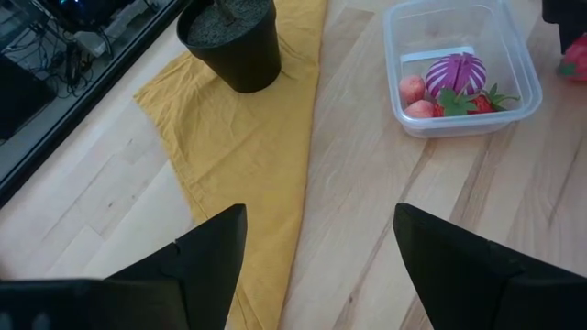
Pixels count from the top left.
So how far away from us is the point at <170, 50> in this picture?
(a) 50 centimeters (b) 163 centimeters (c) 90 centimeters (d) 296 centimeters
=> a
Depth reading at the point at <236, 31>?
(a) 17 centimeters (b) 34 centimeters
=> b
Which is nearest the camera out of the point at <83, 64> and the point at <190, 181>?
(a) the point at <83, 64> (b) the point at <190, 181>
=> b
Is the point at <382, 271> less than 40 centimeters from the camera?
(a) No (b) Yes
=> b
Please report the distance between the lens and the point at <71, 152>.
(a) 31 centimeters (b) 65 centimeters (c) 94 centimeters (d) 45 centimeters
=> d
Report the depth value at the point at <389, 105>.
(a) 34 centimeters (b) 67 centimeters (c) 17 centimeters
=> a
